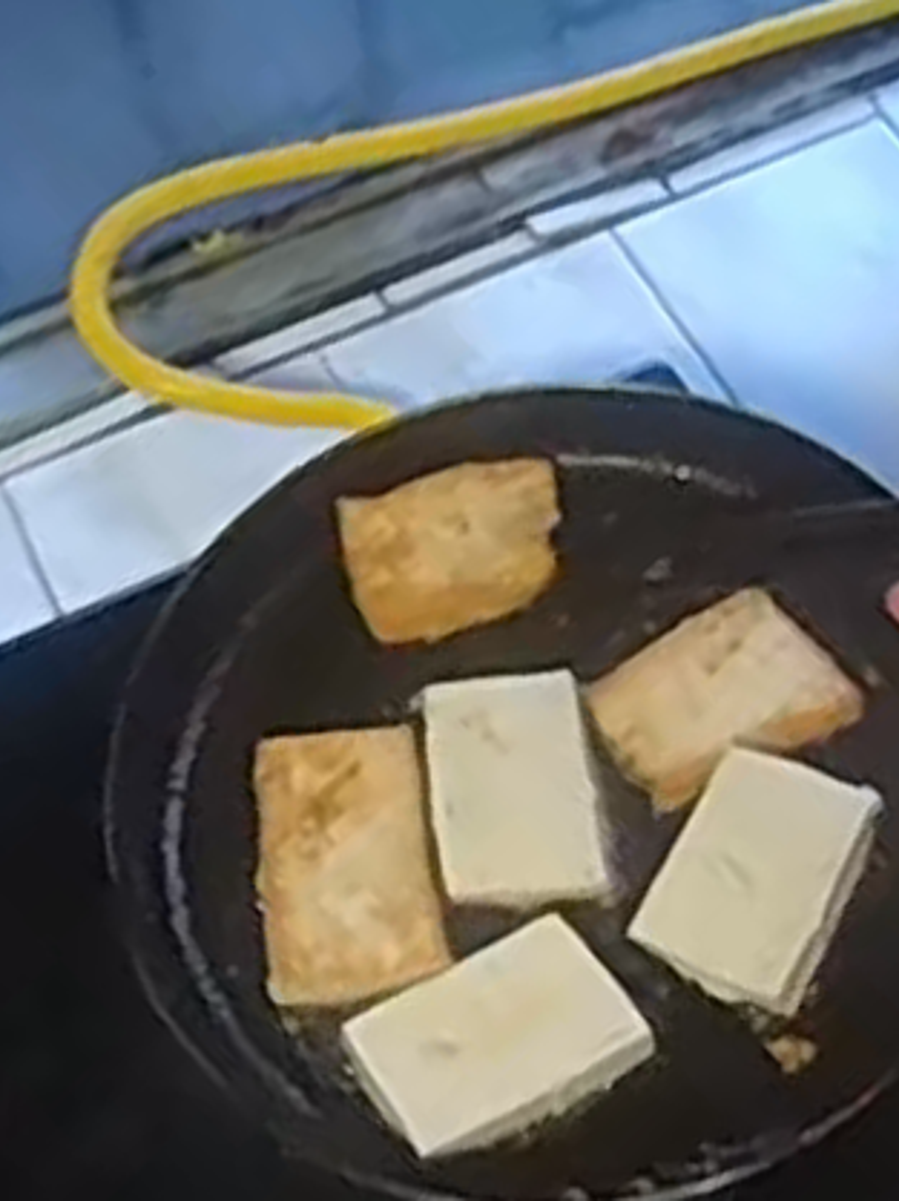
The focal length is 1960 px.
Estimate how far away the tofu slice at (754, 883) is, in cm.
61.6
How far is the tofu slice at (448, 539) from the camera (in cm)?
68.2
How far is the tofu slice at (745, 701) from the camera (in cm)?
65.5
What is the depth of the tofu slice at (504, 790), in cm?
63.8
